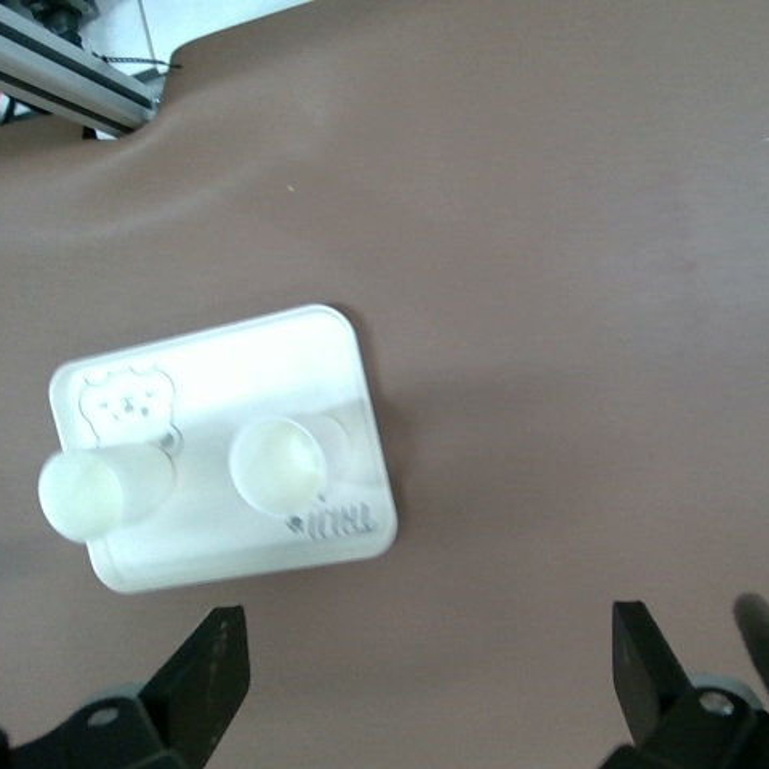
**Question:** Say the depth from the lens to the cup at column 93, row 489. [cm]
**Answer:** 50.9 cm

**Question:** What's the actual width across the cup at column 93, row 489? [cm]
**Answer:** 7.0 cm

